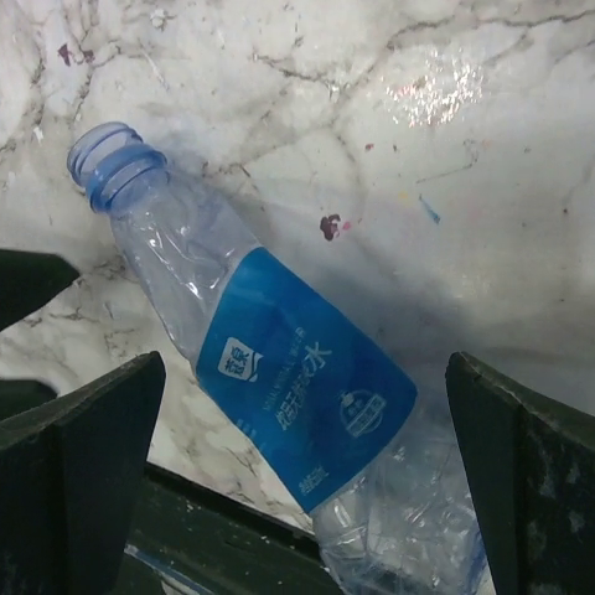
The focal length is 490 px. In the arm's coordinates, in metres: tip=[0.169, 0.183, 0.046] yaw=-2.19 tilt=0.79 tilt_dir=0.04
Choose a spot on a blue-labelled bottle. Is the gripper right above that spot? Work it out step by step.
Blue-labelled bottle: pixel (291, 372)
Going straight down, the gripper lands at: (303, 364)
Gap right in the image ≈ 0.002 m
Gap up in the image ≈ 0.002 m
Image right, in the arm's axes = (cos(yaw), sin(yaw)) = (cos(-2.19), sin(-2.19)) = (-0.580, -0.814)
Image up, in the arm's axes = (-sin(yaw), cos(yaw)) = (0.814, -0.580)
Move = gap right × image right + gap up × image up = 0.002 × (-0.580, -0.814) + 0.002 × (0.814, -0.580) = (0.000, -0.003) m
New position = tip + move = (0.169, 0.183) + (0.000, -0.003) = (0.169, 0.180) m
Length of the move = √(0.000² + (-0.003)²) = 0.003 m
Lined up (within 0.02 m)? 0.003 < 0.02, so yes
